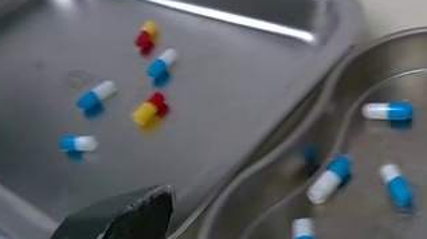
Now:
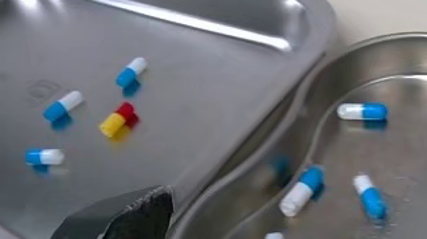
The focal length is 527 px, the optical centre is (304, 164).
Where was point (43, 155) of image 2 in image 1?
[77, 141]
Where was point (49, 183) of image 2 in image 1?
[82, 168]
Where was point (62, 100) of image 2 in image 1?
[95, 89]
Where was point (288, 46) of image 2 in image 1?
[315, 39]
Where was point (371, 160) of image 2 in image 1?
[398, 150]
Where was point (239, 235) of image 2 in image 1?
[269, 220]
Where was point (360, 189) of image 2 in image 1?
[387, 179]
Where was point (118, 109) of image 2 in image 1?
[150, 99]
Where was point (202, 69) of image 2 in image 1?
[231, 61]
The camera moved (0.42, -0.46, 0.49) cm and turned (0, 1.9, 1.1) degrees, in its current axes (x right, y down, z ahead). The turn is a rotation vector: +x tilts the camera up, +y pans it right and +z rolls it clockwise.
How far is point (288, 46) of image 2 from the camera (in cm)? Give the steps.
In image 1: (315, 39)
Lens distortion: small
Without the rotation = (315, 39) rotated by (0, -1.9, -1.1) degrees = (295, 39)
Disparity in x = 295 - 288 = 7 px, too small to triangulate
Depth by eye: about 28.2 cm
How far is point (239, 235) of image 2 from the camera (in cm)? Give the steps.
In image 1: (269, 220)
Lens distortion: small
Without the rotation = (269, 220) rotated by (0, -1.9, -1.1) degrees = (252, 221)
Disparity in y = 221 - 235 = -14 px
Pixels from centre = 221 - 164 = 57 px
Depth = (focal length * move down - pixels from centre * move ahead) / disparity = (527 * (-0.46) - 57 * 0.49) / (-14) = (-242.42 - 27.93) / (-14) = -270.35 / (-14) = 19.3 cm
